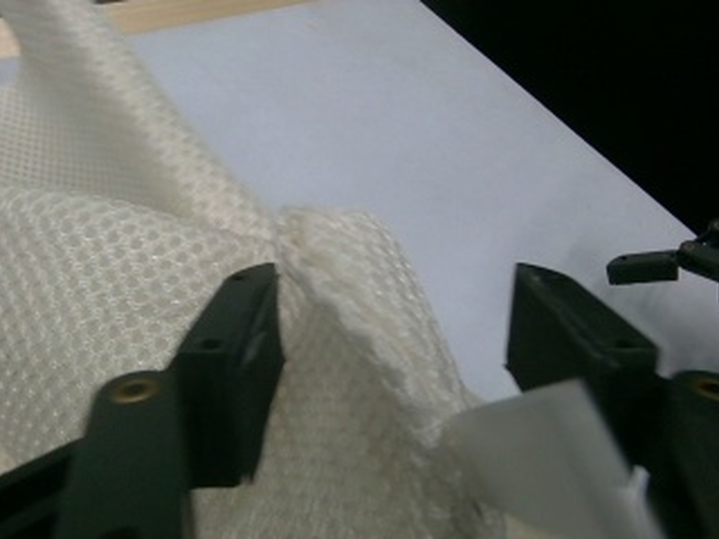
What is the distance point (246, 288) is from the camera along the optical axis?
0.09 meters

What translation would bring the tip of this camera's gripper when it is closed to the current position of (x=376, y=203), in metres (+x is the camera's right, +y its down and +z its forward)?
(0.004, -0.051, 0.209)

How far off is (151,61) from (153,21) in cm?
4.3

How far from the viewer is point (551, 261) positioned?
349 mm

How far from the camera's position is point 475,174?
0.37m

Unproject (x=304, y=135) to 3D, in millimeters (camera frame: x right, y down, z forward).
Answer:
(-38, -92, 333)

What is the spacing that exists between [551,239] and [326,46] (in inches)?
9.18

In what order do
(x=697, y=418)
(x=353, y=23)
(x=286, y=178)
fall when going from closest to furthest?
(x=697, y=418) < (x=286, y=178) < (x=353, y=23)

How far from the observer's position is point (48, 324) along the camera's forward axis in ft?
0.49

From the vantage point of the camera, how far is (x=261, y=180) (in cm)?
30.1

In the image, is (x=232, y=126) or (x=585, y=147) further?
(x=585, y=147)

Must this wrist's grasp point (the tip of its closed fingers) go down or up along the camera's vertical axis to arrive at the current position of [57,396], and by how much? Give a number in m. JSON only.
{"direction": "down", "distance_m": 0.032}

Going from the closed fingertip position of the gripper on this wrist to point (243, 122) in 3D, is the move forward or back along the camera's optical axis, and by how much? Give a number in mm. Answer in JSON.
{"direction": "forward", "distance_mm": 207}

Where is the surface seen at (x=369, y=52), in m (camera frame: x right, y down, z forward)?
(0.008, -0.182, 0.408)

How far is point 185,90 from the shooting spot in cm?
31.9

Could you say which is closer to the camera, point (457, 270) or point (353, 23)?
point (457, 270)

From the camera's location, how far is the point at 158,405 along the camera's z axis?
2.57 inches

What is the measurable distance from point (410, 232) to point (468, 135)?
0.408 ft

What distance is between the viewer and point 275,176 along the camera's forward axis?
306 mm

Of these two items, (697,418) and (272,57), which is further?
(272,57)

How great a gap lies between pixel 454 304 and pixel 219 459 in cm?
24.4

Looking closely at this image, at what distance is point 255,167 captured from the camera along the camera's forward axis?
30.5cm

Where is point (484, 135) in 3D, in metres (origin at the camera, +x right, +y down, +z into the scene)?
(0.102, -0.109, 0.401)

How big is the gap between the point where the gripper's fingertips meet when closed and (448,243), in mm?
221

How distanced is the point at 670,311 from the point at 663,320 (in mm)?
13

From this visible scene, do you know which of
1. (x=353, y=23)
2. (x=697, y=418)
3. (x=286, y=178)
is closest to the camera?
(x=697, y=418)
